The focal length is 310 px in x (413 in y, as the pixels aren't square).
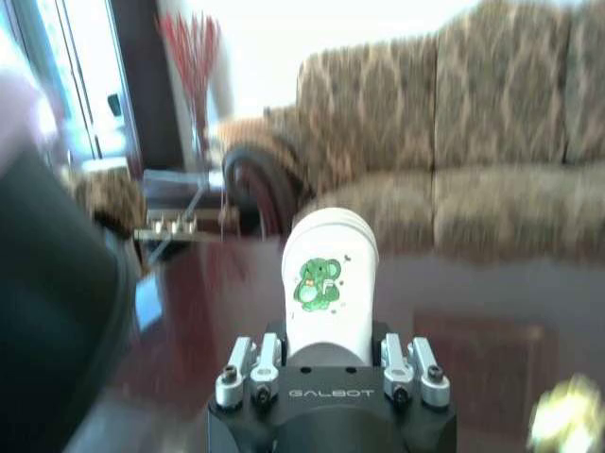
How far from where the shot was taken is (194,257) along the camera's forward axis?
810 mm

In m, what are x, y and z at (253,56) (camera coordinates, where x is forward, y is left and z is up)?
(2.153, 0.364, 0.920)

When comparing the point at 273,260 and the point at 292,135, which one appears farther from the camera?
the point at 292,135

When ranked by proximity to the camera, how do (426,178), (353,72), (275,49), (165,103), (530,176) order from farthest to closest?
(165,103) > (275,49) > (353,72) > (426,178) > (530,176)

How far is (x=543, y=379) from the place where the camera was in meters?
0.359

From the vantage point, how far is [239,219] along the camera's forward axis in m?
1.422

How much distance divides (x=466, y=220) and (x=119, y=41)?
2.229 metres

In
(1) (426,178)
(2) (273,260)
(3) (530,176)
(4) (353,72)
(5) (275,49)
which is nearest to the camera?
(2) (273,260)

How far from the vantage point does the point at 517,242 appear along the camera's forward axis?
934 millimetres

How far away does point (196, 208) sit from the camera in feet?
5.060

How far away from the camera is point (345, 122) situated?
5.512 feet

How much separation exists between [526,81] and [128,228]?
68.43 inches

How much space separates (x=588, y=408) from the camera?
0.932ft

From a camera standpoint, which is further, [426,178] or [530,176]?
[426,178]

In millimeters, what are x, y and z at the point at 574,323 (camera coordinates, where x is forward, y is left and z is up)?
(433, -381, -99)

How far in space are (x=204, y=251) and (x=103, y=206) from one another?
0.403 meters

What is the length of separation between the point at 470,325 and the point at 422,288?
0.112 m

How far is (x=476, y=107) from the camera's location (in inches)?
57.57

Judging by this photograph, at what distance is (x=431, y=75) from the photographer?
60.75 inches

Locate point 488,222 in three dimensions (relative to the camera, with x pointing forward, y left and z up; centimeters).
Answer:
(97.3, -58.1, 2.0)

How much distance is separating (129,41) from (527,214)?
240.2cm

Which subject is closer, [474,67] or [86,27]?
[474,67]

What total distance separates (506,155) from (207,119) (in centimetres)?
199.4
